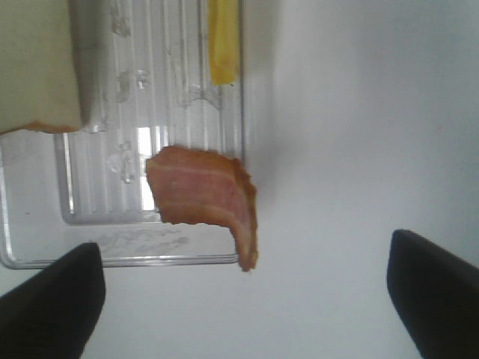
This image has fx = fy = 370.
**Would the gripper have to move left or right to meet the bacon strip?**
Left.

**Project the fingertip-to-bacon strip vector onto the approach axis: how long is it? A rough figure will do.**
Around 117 millimetres.

